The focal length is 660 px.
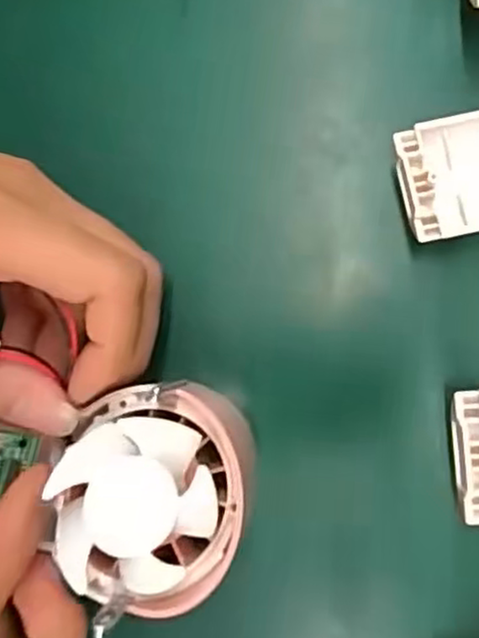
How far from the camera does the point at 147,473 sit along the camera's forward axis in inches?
8.36

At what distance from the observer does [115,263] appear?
0.203 m

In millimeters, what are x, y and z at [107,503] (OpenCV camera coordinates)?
(-35, 49, 214)

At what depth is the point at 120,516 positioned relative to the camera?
0.700ft

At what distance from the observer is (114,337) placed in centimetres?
21.3

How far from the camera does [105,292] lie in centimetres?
20.5

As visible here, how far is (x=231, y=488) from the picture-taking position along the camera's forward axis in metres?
0.227

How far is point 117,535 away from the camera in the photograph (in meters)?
0.213

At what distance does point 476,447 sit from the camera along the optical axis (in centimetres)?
21.8

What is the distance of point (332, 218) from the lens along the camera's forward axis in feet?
0.824
